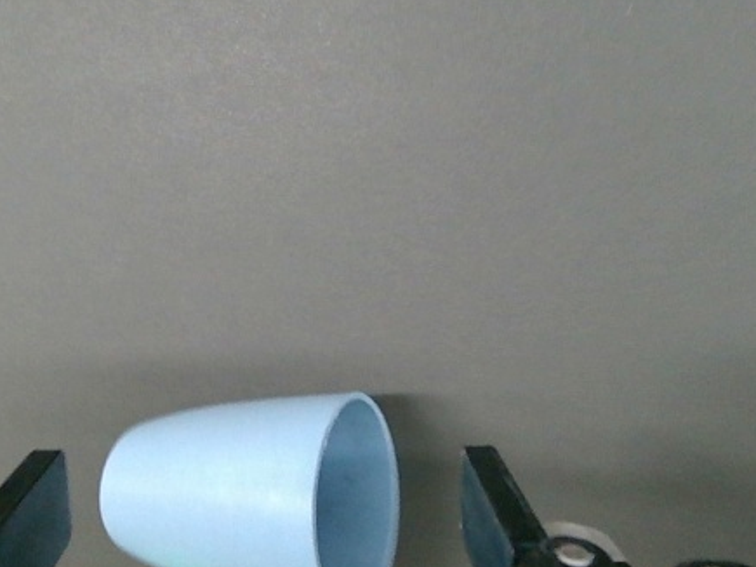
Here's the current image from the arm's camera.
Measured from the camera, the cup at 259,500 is 9 inches away.
